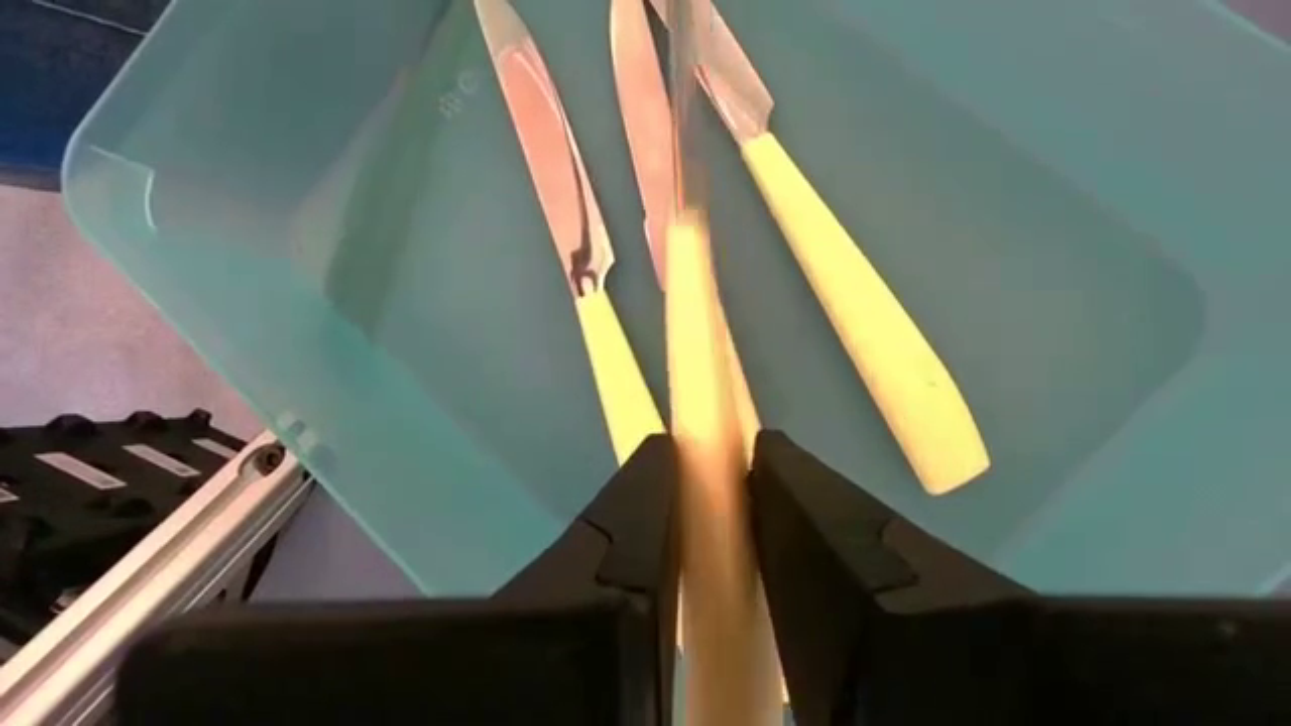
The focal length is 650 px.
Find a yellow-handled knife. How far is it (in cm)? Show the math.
Pixel: (535, 109)
Endpoints: (551, 230), (599, 215)
Apparent size = sqrt((599 - 551)^2 + (230 - 215)^2) = 50 px
Actual size: about 1.6 cm
Depth = focal length * actual size / apparent size = 650 * 1.6 / 50 = 20.8 cm
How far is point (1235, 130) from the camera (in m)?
0.17
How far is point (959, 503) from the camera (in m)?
0.18
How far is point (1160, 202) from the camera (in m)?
0.17
